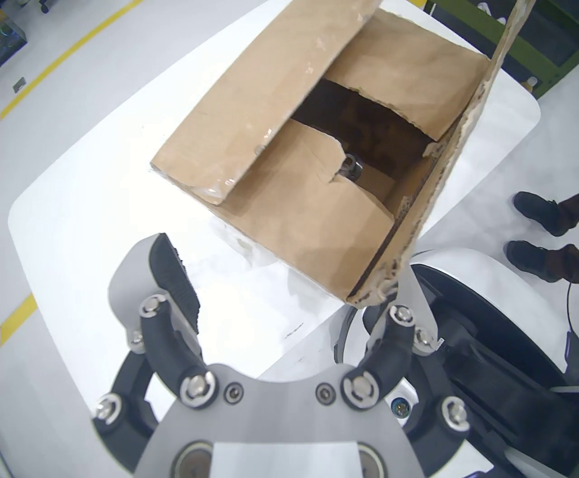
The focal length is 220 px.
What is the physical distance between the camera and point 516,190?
931 millimetres

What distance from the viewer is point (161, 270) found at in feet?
0.302

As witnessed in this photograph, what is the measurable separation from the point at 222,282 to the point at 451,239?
3.379ft

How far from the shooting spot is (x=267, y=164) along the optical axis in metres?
0.206

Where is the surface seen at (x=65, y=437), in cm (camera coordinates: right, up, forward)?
(-53.5, -48.6, 46.0)

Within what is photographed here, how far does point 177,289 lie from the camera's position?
9.8cm

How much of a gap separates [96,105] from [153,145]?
2.323 feet

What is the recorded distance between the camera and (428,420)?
0.203 feet

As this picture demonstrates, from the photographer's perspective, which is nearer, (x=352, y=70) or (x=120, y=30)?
(x=352, y=70)

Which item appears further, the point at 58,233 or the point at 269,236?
the point at 58,233

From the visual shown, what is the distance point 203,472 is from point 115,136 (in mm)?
570

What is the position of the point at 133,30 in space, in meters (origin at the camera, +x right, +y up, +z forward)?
(-0.660, 0.939, 0.867)

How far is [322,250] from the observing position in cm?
18.9

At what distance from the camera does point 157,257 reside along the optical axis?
9.3 cm

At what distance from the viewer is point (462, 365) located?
0.572 meters

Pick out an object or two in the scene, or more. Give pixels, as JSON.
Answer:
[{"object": "rack", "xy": [532, 49]}]

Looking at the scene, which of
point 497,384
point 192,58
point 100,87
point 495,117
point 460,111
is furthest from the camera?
point 100,87

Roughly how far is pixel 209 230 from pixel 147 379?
314mm
